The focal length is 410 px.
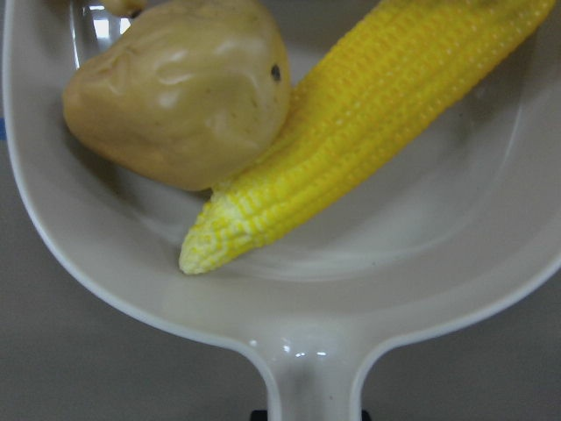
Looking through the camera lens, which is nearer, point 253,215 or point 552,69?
point 253,215

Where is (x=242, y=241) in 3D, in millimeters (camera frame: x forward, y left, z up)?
(168, 16, -12)

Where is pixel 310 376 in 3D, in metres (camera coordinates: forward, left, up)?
(0.144, -0.011, -0.058)

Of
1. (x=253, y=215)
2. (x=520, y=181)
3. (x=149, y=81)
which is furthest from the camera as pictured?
(x=520, y=181)

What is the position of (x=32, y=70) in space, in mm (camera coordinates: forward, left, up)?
(158, 96, 55)

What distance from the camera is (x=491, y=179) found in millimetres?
197

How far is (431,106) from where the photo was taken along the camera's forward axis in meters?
0.16

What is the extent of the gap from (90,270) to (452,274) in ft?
0.46

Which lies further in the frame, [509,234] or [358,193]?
[358,193]

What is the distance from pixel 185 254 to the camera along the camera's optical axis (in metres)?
0.17

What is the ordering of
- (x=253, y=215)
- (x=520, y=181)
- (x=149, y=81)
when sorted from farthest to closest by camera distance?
(x=520, y=181)
(x=253, y=215)
(x=149, y=81)

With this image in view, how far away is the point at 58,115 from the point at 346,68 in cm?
11.8

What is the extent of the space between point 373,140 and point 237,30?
0.07 meters

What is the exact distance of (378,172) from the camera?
197mm

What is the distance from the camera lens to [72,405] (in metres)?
0.20

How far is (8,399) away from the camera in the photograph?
196 mm

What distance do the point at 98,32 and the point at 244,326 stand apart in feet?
0.47

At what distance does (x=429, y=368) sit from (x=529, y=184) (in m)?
0.10

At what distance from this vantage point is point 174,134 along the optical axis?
136 millimetres

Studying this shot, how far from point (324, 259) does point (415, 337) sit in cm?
6.7

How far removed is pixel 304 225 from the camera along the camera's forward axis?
19.5 cm

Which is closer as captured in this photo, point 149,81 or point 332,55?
point 149,81

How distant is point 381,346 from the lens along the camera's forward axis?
0.14m
